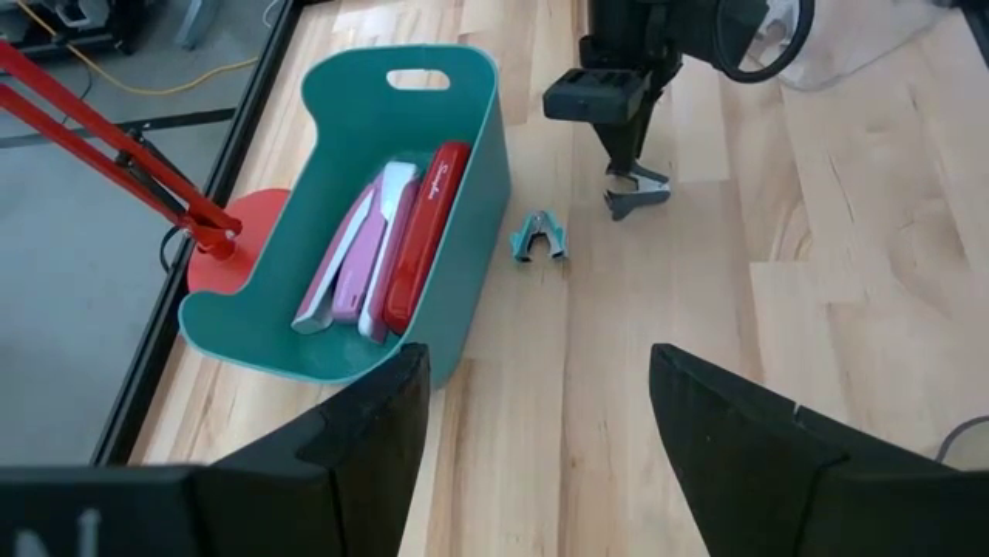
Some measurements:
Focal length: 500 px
**Which edge should a side-to-side scan start from, left or right, if the light teal staple remover is meant to come ahead of the pink-and-white stapler located at (x=363, y=248)?
(A) left
(B) right**
(B)

**After the light teal staple remover and the pink-and-white stapler located at (x=363, y=248) trade places, the pink-and-white stapler located at (x=363, y=248) ends up on which side of where it started in the image, left or right?
(A) right
(B) left**
(A)

**If the gripper pushed the red stapler located at (x=424, y=232) sideways away from itself, which way would the red stapler located at (x=424, y=232) slide, right or left, from the camera's view?
(A) right
(B) left**
(B)

